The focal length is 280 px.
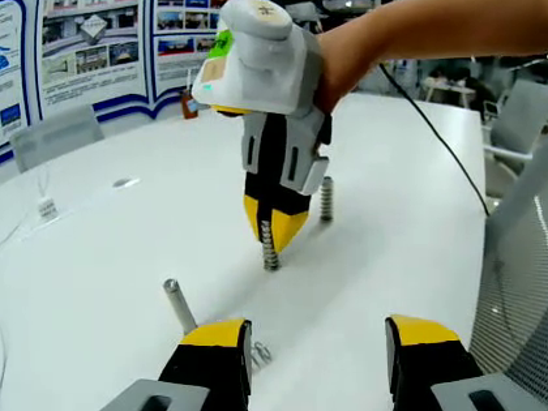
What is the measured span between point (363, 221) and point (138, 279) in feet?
0.901

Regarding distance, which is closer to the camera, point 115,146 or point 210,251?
point 210,251

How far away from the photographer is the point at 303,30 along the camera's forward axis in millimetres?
155

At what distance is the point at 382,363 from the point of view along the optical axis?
16.8 cm

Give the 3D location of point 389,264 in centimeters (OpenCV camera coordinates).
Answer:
(11.7, 6.2, 26.1)

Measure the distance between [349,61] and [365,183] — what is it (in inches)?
10.91

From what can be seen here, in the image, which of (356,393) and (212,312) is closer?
(356,393)

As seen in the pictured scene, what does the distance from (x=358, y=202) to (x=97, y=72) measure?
7.143 ft

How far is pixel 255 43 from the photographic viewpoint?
0.130 metres

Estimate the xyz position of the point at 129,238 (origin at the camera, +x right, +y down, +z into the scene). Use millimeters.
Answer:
(-193, 45, 332)

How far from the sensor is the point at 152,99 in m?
2.093

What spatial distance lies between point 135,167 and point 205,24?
2.281 meters

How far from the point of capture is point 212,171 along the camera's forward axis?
515 mm

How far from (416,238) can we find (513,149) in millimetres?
1062

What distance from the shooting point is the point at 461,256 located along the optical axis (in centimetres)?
25.4

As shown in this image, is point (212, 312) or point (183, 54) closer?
point (212, 312)

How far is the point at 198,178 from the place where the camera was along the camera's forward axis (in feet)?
1.607

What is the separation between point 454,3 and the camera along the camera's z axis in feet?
0.455

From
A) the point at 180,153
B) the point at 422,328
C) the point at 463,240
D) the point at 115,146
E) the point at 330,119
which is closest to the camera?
the point at 422,328

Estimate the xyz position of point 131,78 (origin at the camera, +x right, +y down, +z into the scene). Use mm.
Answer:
(-1198, -991, 1866)

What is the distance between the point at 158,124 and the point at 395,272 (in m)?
1.047

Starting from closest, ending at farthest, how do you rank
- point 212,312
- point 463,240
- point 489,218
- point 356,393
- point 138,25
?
point 356,393, point 212,312, point 463,240, point 489,218, point 138,25

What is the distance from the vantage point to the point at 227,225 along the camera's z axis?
1.149ft
